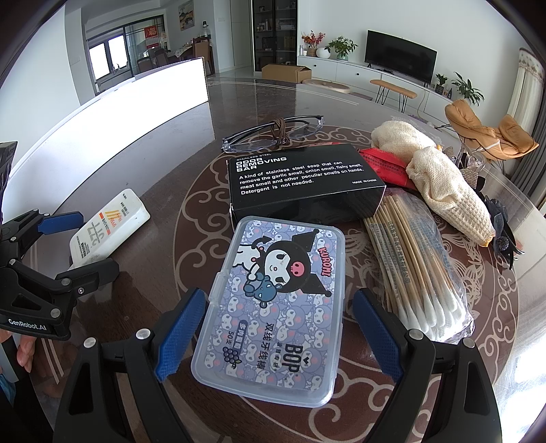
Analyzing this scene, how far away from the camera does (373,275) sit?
12.7cm

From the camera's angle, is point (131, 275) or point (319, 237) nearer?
point (319, 237)

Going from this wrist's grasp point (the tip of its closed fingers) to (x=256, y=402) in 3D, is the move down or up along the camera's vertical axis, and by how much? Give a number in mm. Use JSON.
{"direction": "down", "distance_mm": 52}

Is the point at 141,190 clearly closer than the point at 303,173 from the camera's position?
No

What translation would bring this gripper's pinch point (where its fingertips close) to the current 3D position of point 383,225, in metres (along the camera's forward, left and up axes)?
(0.010, -0.076, 0.042)

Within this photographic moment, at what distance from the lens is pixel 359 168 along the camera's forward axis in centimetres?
13.5

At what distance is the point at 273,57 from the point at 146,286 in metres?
3.644

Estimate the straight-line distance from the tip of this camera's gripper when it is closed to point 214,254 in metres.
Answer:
0.050

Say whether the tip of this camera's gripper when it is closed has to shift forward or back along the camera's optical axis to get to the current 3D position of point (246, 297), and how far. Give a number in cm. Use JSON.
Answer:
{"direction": "back", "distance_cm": 4.2}

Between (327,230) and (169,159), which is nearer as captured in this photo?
(327,230)

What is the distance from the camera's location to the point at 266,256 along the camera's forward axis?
0.325ft

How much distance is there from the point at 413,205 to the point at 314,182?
8.7cm

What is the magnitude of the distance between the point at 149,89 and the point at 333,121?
11.97 inches

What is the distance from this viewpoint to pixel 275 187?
127mm

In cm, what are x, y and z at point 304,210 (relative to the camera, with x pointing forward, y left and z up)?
(13.1, -1.7, 1.5)

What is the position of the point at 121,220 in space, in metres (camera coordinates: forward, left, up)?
(0.136, 0.125, 0.010)

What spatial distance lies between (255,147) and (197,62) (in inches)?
10.57

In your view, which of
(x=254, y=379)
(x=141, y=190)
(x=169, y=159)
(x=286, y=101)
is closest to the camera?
(x=254, y=379)

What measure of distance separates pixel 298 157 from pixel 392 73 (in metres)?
2.906

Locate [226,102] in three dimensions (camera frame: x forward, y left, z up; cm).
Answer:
(34.5, 9.7, 25.6)

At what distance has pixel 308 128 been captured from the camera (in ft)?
0.835

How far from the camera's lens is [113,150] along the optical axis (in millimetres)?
245

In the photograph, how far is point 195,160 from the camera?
21.4 cm

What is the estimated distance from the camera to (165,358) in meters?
0.061

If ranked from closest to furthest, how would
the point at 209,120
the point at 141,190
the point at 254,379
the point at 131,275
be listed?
the point at 254,379
the point at 131,275
the point at 141,190
the point at 209,120

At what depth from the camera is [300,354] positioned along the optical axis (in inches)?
2.83

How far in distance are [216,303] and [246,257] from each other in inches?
1.03
